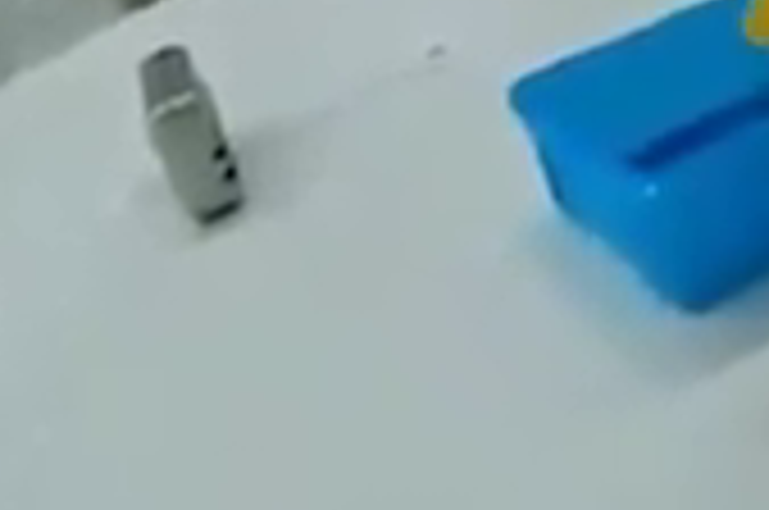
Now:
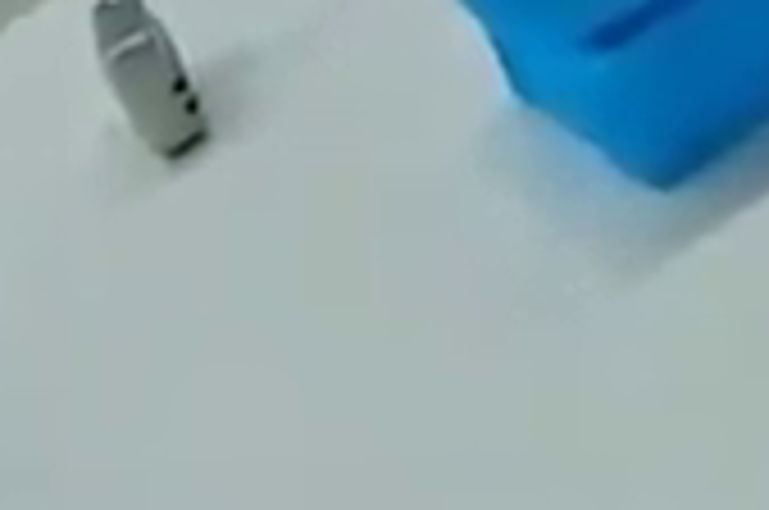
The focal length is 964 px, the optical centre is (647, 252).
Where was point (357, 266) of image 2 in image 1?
[385, 354]
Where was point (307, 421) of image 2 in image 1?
[325, 499]
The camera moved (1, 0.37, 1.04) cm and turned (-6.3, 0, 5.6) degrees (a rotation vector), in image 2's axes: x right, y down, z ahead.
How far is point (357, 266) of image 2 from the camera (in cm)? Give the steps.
Same point in image 1: (385, 354)
Lens distortion: too large to triangulate
Depth ≈ 33.2 cm
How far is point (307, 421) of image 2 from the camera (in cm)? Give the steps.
Same point in image 1: (325, 499)
Lens distortion: too large to triangulate
Depth ≈ 28.1 cm
